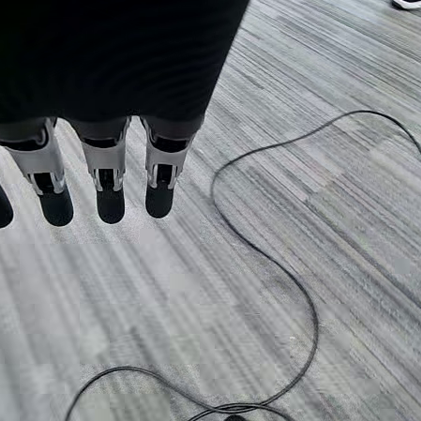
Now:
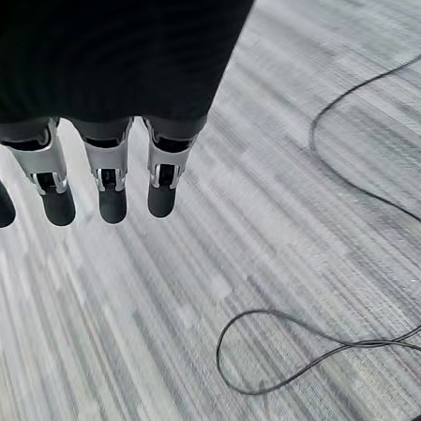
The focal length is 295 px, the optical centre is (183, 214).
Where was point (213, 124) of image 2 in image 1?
hidden
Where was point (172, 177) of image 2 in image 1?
on the gripper
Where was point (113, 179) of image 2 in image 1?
on the gripper
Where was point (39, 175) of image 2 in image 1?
on the gripper
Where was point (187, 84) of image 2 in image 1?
on the gripper
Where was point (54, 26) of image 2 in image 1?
on the gripper
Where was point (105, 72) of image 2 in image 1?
on the gripper
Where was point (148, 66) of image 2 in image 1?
on the gripper
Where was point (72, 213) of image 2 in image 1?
on the gripper
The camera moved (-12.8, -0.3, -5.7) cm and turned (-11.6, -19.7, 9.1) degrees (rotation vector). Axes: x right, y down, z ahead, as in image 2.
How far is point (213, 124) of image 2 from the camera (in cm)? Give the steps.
Match in image 1: hidden, so can't triangulate
Estimated depth ≈ 88.6 cm
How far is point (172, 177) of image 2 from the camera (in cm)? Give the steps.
Match in image 1: it moves with the camera, so can't triangulate
Estimated depth ≈ 13.4 cm
